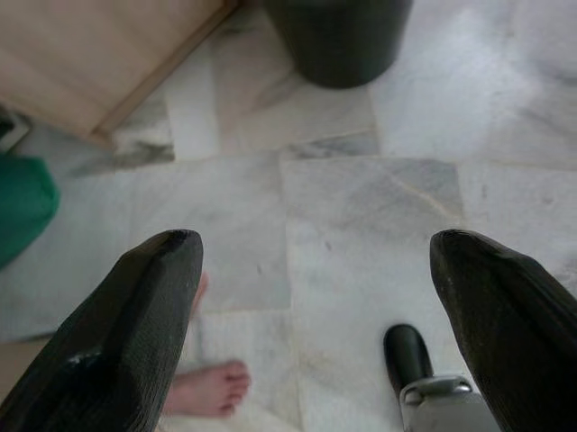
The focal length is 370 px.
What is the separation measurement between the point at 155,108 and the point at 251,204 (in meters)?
0.347

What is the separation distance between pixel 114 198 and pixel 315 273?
507mm

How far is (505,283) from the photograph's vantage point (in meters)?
0.069

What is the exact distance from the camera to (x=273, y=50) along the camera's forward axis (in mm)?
823

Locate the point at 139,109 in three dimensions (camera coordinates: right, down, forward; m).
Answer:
(-0.358, -0.254, 0.856)

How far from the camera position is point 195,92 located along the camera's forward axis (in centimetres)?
83.8

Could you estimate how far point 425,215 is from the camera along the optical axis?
65.4 centimetres

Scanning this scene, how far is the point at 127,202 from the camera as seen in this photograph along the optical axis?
2.736 feet

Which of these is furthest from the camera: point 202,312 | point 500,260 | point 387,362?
point 202,312

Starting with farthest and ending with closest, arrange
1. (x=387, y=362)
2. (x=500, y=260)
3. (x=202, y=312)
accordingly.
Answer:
(x=202, y=312)
(x=387, y=362)
(x=500, y=260)

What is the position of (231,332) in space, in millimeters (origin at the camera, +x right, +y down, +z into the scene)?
(-114, 225, 702)

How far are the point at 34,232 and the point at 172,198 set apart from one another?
1.225ft

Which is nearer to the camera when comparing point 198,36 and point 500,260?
point 500,260

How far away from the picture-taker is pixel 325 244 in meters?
0.686

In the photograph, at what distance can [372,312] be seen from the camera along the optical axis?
2.114 feet

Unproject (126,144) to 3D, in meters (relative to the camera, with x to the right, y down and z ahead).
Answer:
(-0.385, -0.169, 0.852)

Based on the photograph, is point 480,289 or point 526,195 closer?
point 480,289

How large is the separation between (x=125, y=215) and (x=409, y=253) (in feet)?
2.041

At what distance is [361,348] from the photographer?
25.20 inches

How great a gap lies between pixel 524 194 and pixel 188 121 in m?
0.694

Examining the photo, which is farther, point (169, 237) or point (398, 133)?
point (398, 133)

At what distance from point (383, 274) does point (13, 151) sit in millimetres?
944

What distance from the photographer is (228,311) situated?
710 millimetres
